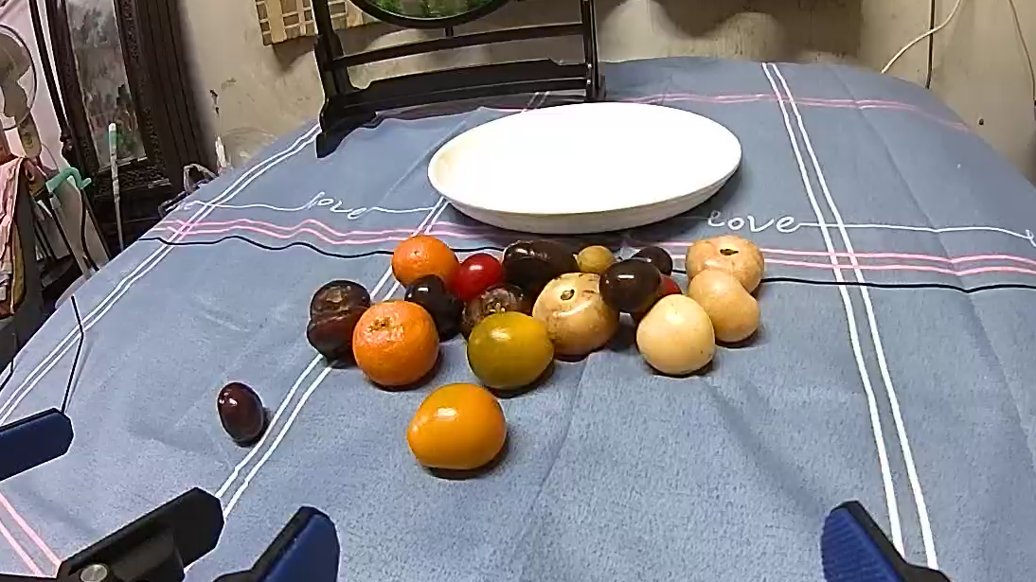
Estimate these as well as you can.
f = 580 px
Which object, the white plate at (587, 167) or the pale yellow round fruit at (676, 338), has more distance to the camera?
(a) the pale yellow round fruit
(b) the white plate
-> b
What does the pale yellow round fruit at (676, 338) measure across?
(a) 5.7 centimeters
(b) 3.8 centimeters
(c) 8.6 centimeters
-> b
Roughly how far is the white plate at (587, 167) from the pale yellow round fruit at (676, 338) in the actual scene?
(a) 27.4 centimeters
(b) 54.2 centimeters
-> a
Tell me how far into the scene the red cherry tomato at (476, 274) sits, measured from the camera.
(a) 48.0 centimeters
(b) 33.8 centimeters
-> b
